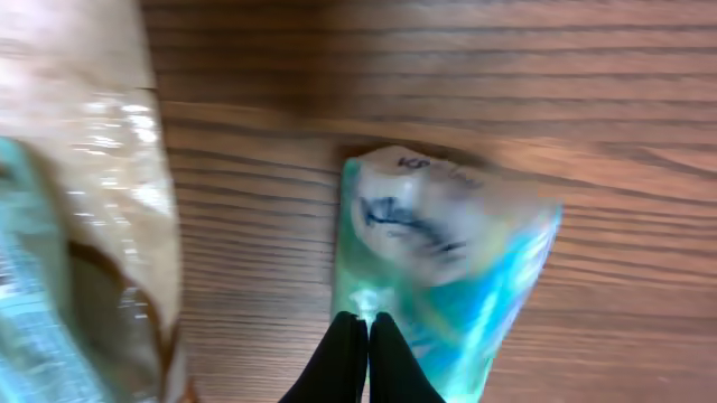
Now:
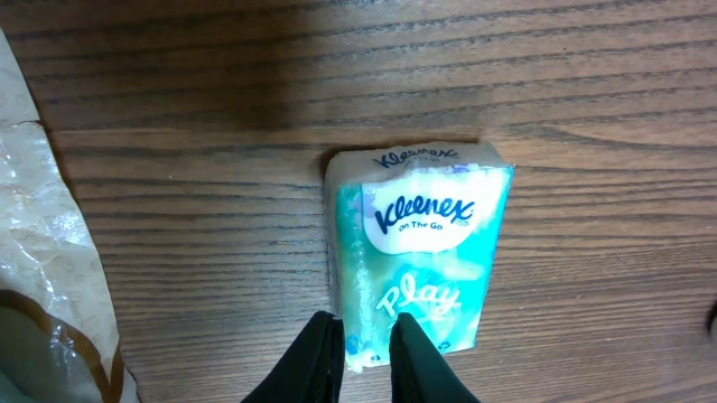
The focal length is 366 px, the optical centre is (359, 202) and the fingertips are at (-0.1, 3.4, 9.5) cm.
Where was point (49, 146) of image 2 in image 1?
[159, 114]
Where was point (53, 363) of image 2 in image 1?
[122, 321]
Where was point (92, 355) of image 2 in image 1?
[155, 320]
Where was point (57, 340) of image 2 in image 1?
[129, 301]
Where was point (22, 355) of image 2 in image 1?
[99, 309]
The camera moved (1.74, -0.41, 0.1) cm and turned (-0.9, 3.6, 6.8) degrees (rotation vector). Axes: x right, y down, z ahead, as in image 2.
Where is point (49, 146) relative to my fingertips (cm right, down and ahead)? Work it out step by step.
Same point in image 1: (159, 114)
Lens distortion: small
With the camera's turn undone = (159, 114) rotated by (0.9, -3.6, -6.8) degrees = (117, 131)
Shift in x = 117 - 49 = 68 px
Pixels from centre = 117 - 359 = -242 px
Depth = (focal length * move right - pixels from centre * move ahead) / shift = (366 * 1.74 - (-242) * 0.1) / 68 = (636.84 - (-24.2)) / 68 = 661.04 / 68 = 9.7 cm
Right of the camera ≈ -8.4 cm
Down from the camera ≈ -1.5 cm
From the fingertips = (right, down, depth) - fingertips = (-8.4, -1.5, 9.7) - (-0.1, 3.4, 9.5) = (-8.3, -4.9, 0.2) cm
Between the fingers? no
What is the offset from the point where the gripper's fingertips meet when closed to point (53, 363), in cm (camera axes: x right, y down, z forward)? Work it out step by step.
Same point in image 1: (122, 321)
Lens distortion: small
With the camera's turn undone = (122, 321) rotated by (0.9, -3.6, -6.8) degrees = (106, 349)
Shift in x = 106 - 53 = 53 px
Pixels from centre = 106 - 359 = -253 px
Depth = (focal length * move right - pixels from centre * move ahead) / shift = (366 * 1.74 - (-253) * 0.1) / 53 = (636.84 - (-25.3)) / 53 = 662.14 / 53 = 12.5 cm
Right of the camera ≈ -10.6 cm
Down from the camera ≈ 5.6 cm
From the fingertips = (right, down, depth) - fingertips = (-10.6, 5.6, 12.5) - (-0.1, 3.4, 9.5) = (-10.5, 2.2, 3.0) cm
Between the fingers? no
